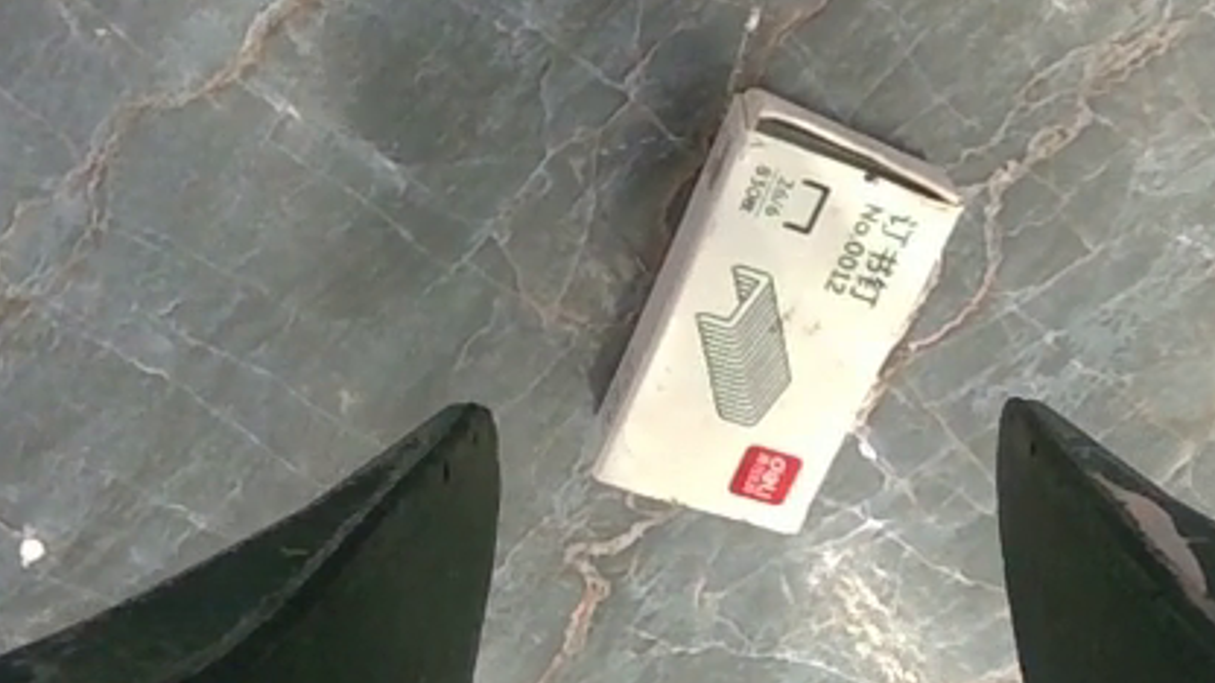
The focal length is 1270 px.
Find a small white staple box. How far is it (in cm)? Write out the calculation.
Position in the image: (819, 214)
Endpoints: (660, 277), (878, 370)
Span in pixels = sqrt((878 - 660)^2 + (370 - 277)^2) = 237 px
Physical span: about 3.2 cm
Depth = focal length * physical span / span in pixels = 1270 * 3.2 / 237 = 17.1 cm
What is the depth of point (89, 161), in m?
0.160
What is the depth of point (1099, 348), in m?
0.192
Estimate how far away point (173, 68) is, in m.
0.156
